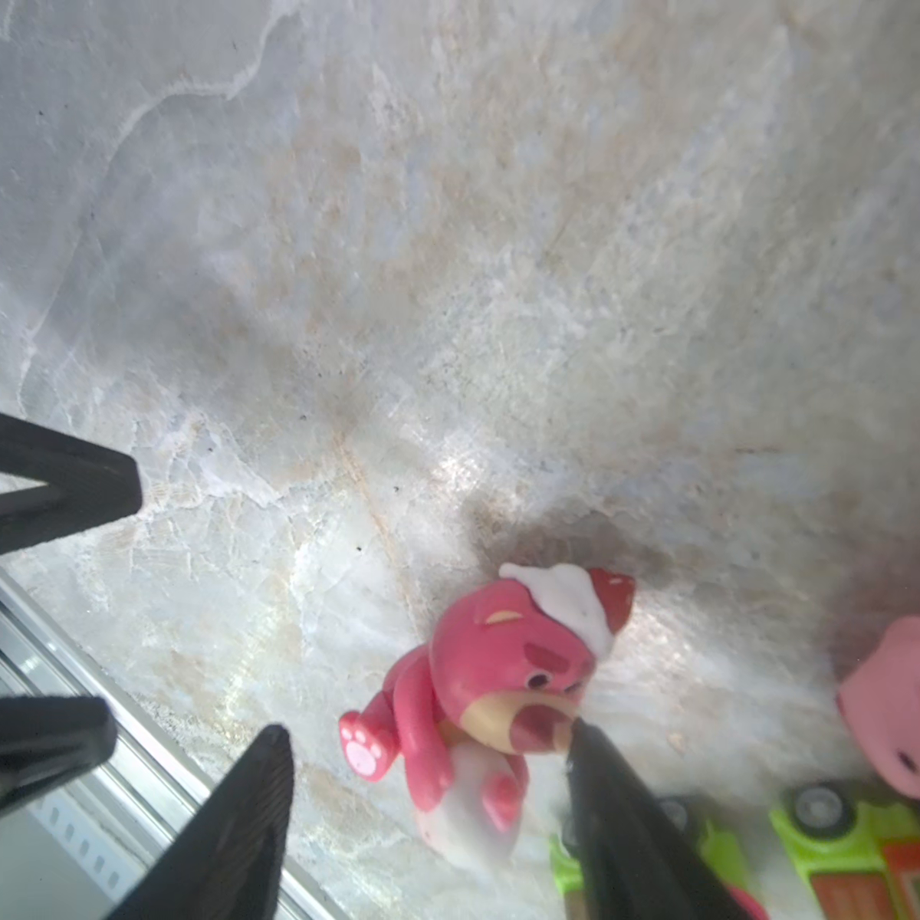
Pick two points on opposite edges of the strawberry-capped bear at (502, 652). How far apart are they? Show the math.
True size ≈ 5.4 cm
Opposite edges: (412, 799), (555, 566)
Size in the image = sqrt((555 - 412)^2 + (799 - 566)^2) = 273 px
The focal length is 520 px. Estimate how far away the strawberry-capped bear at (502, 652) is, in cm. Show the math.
Distance from the camera = focal length * true size / size in the image = 520 * 5.4 / 273 = 10.3 cm
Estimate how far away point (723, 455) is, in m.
0.10
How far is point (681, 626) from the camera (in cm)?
11.6
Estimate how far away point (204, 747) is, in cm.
20.2
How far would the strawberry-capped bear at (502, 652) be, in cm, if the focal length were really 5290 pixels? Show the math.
Distance from the camera = focal length * true size / size in the image = 5290 * 5.4 / 273 = 104.6 cm
